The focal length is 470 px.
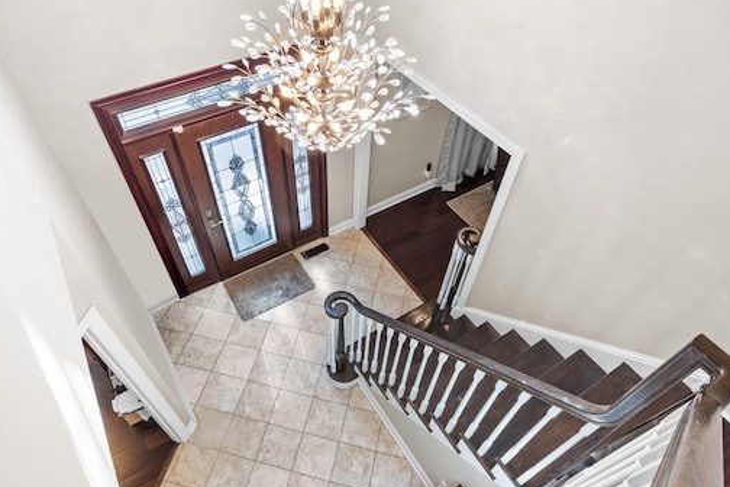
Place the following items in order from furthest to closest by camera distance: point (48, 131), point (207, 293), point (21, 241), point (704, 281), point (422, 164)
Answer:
point (422, 164), point (207, 293), point (48, 131), point (704, 281), point (21, 241)

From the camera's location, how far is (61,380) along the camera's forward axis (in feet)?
5.27

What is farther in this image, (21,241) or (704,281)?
(704,281)

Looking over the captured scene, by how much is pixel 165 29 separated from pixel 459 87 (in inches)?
80.6

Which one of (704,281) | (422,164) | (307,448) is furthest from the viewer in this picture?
(422,164)

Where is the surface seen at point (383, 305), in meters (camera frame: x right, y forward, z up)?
(0.18, 4.83, -0.63)

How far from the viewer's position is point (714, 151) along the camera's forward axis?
7.24ft

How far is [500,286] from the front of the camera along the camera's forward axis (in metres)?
4.02

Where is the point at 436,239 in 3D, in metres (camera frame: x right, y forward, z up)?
(0.82, 5.54, 0.04)

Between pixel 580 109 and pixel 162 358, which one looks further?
pixel 162 358

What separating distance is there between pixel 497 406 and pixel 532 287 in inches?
41.0

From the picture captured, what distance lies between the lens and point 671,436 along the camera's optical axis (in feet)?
3.88

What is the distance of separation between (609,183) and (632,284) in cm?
63

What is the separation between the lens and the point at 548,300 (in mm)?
3577

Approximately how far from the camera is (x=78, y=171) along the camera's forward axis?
11.0 feet

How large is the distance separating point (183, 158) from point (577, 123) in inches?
115

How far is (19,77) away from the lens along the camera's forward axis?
9.04ft

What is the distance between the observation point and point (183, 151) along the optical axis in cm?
378

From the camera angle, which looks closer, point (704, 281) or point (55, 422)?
point (55, 422)

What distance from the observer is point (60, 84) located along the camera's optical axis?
114 inches

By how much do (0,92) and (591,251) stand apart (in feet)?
11.4

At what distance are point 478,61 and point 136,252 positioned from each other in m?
3.22

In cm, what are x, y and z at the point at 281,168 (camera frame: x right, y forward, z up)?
(-81, 452, 72)
